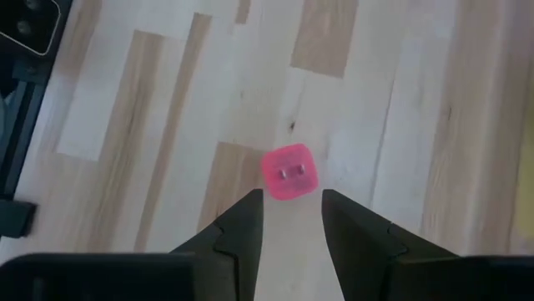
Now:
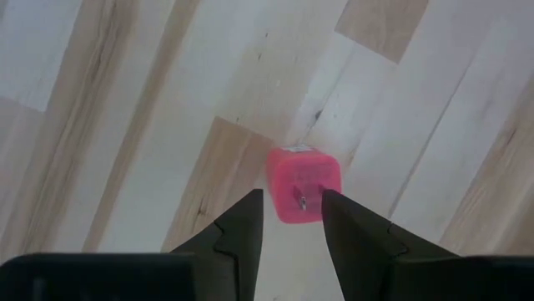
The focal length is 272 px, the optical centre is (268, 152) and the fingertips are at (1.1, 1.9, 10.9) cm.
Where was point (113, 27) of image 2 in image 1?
[140, 94]
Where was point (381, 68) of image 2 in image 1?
[330, 84]
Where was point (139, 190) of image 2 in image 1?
[169, 209]
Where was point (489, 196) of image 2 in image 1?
[451, 165]
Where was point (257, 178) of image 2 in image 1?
[257, 183]
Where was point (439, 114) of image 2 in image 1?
[385, 108]
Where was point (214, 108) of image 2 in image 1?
[216, 137]
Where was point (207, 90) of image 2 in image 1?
[209, 124]
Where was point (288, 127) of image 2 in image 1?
[273, 139]
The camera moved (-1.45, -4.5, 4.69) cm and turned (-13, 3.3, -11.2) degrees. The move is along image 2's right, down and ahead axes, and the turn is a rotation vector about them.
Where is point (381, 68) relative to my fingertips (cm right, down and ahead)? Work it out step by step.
Same point in image 1: (330, 84)
Lens distortion: small
Corrected for the turn = (330, 84) rotated by (13, -3.3, 11.2) degrees = (337, 28)
Disparity in x = 337 − 381 = -44 px
Pixels from centre = 337 − 268 = 69 px
Depth = (focal length × move right − pixels from centre × move ahead) ÷ disparity = (272 × (-1.45) − 69 × 4.69) ÷ (-44) = (-394.4 − 323.61) ÷ (-44) = -718.01 ÷ (-44) = 16.3 cm
Right of the camera = (x − centre x) × depth ÷ focal length = (381 − 268) × 16.3 ÷ 272 = 6.8 cm
Down from the camera = (y − centre y) × depth ÷ focal length = (68 − 152) × 16.3 ÷ 272 = -5.0 cm
From the fingertips = (right, down, depth) − fingertips = (6.8, -5.0, 16.3) − (1.1, 1.9, 10.9) = (5.7, -6.9, 5.4) cm
Between the fingers? no
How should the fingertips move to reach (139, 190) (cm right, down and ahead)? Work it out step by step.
Same point in image 1: (169, 209)
Lens distortion: small
Corrected for the turn = (169, 209) rotated by (13, -3.3, 11.2) degrees = (149, 125)
Disparity in y = 125 − 190 = -65 px
Pixels from centre = 125 − 152 = -27 px
Depth = (focal length × move down − pixels from centre × move ahead) ÷ disparity = (272 × (-4.5) − (-27) × 4.69) ÷ (-65) = (-1224 − (-126.63)) ÷ (-65) = -1097.37 ÷ (-65) = 16.9 cm
Right of the camera = (x − centre x) × depth ÷ focal length = (139 − 268) × 16.9 ÷ 272 = -8.0 cm
Down from the camera = (y − centre y) × depth ÷ focal length = (190 − 152) × 16.9 ÷ 272 = 2.4 cm
From the fingertips = (right, down, depth) − fingertips = (-8.0, 2.4, 16.9) − (1.1, 1.9, 10.9) = (-9.1, 0.5, 6.0) cm
Between the fingers? no
